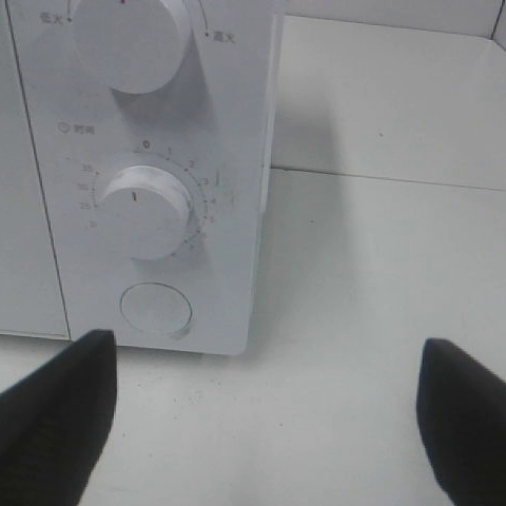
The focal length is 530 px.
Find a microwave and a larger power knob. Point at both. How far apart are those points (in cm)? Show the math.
Microwave: at (103, 125), depth ≈ 20.8 cm
Larger power knob: at (132, 42), depth ≈ 17.5 cm
Offset in the image plane ≈ 2.9 cm
Depth offset = 20.8 - 17.5 = 3.3 cm
Straight-line distance = sqrt(offset in the image plane^2 + depth offset^2) = sqrt(2.9^2 + 3.3^2) = 4.4 cm
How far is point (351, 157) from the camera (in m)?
0.513
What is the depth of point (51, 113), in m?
0.206
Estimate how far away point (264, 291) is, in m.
0.345
